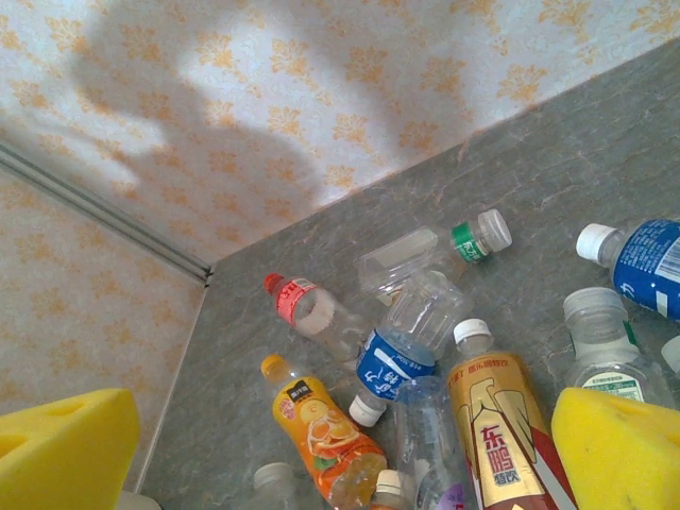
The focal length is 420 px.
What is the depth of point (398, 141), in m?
0.589
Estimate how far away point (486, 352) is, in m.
0.342
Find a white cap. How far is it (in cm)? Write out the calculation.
Position in the image: (591, 238)
Edge pixels: (584, 257), (601, 225)
Size in pixels = sqrt((601 - 584)**2 + (257 - 225)**2) = 36 px
Actual size ~ 3.0 cm
Distance from the camera = focal length * actual size / size in pixels = 420 * 3.0 / 36 = 35.0 cm
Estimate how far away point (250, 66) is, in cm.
52.5
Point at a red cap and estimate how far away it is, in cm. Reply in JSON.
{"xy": [272, 278], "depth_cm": 60.7}
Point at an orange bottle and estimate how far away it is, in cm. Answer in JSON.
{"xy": [343, 459], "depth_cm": 35.4}
